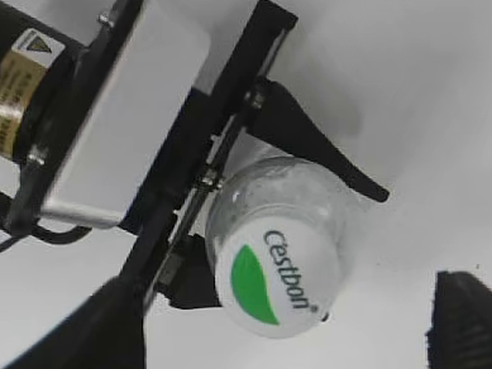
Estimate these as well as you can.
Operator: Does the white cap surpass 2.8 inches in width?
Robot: No.
